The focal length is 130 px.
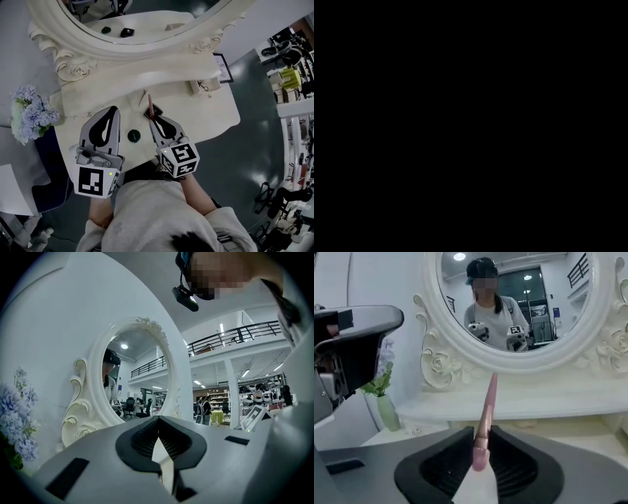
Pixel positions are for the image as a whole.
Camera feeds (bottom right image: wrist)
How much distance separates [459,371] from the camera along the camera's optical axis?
0.376 meters

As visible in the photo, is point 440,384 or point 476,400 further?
point 440,384

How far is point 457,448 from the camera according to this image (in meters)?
0.083

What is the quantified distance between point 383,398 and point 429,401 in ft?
0.520

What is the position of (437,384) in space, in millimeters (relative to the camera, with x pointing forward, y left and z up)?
(418, 112, -21)

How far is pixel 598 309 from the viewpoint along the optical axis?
0.181 meters

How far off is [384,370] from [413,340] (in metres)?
0.173

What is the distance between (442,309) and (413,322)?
149mm

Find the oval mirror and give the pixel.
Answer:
[504,277]

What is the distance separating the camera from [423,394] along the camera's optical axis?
0.452m

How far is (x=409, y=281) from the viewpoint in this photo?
0.360 meters

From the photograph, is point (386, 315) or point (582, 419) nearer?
point (386, 315)

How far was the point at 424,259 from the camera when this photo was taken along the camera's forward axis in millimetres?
301

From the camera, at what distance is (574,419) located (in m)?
0.270

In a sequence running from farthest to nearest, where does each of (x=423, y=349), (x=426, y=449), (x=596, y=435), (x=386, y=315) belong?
(x=423, y=349) > (x=596, y=435) > (x=386, y=315) > (x=426, y=449)

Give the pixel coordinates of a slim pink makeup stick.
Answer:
(485, 412)

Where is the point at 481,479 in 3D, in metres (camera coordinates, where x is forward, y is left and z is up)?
(0.204, -0.015, -0.185)

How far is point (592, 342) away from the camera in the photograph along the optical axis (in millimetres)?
216

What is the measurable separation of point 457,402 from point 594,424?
0.358m
